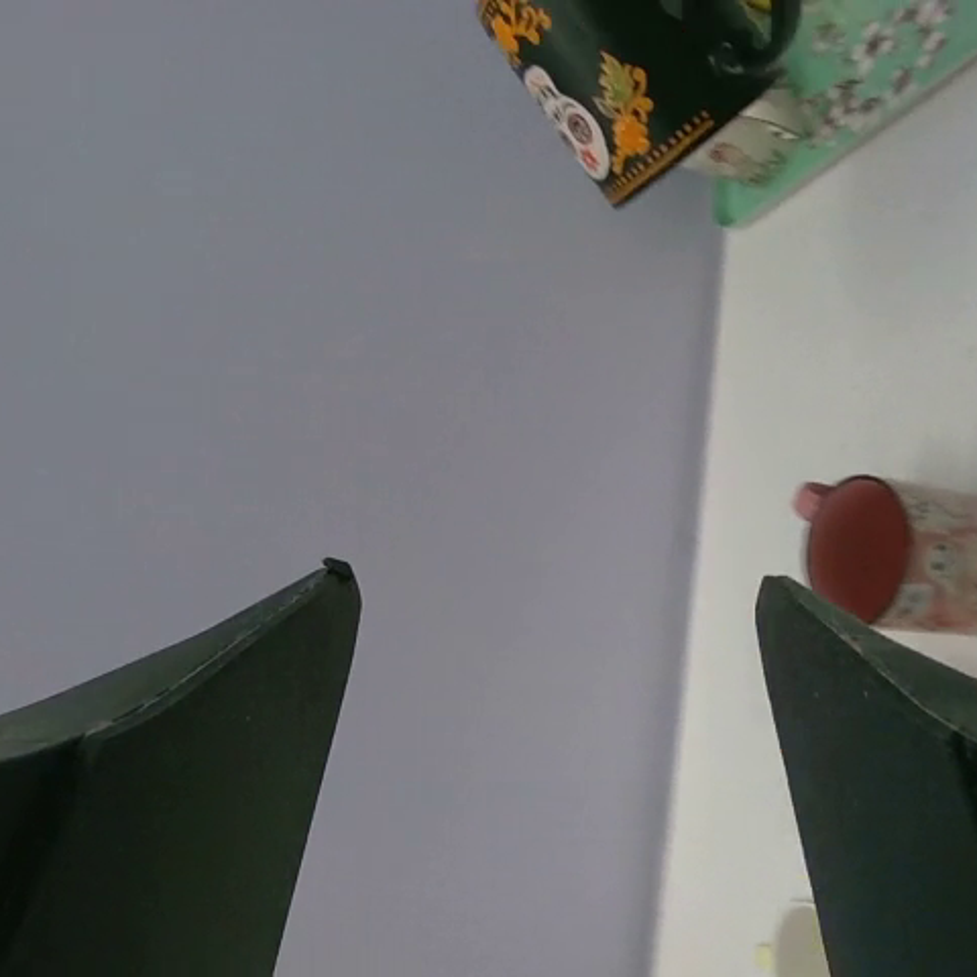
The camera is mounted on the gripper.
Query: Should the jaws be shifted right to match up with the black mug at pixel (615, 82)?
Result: yes
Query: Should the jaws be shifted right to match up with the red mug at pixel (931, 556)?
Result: yes
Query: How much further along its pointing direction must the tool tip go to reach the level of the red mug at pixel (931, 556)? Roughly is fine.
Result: Around 16 centimeters forward.
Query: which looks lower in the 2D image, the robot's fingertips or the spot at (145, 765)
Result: In the 2D image, the spot at (145, 765) appears lower than the robot's fingertips.
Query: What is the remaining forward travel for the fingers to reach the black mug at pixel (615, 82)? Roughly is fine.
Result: 27 centimeters along the approach axis.
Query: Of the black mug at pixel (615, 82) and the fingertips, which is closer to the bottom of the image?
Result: The fingertips are nearer the bottom of the image than the black mug at pixel (615, 82).
